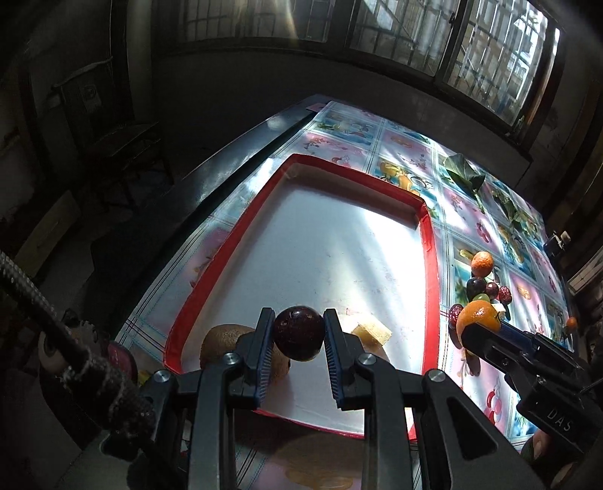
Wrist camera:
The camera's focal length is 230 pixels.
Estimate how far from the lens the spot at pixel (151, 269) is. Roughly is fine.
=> Close to 20 cm.
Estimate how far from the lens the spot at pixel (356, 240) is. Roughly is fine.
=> Close to 25 cm.
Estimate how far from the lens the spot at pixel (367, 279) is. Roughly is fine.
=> Close to 22 cm.
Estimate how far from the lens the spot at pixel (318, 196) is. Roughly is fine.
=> Close to 29 cm.
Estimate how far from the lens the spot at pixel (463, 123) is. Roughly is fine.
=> Close to 91 cm.
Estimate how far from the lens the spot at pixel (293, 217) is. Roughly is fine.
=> Close to 26 cm.
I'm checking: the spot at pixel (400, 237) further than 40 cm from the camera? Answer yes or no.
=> No.
